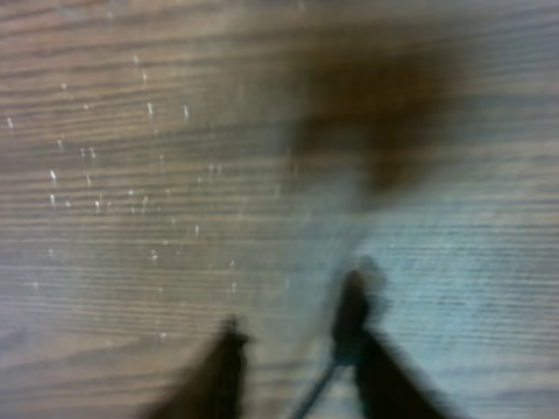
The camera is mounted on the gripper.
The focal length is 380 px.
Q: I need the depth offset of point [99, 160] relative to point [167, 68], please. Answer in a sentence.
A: Point [99, 160] is farther by 2.1 cm.
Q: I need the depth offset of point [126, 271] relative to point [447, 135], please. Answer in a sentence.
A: Point [126, 271] is farther by 5.7 cm.
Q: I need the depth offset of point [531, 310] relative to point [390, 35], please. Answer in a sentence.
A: Point [531, 310] is farther by 2.0 cm.
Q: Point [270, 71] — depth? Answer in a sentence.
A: I'd say 11.2 cm.
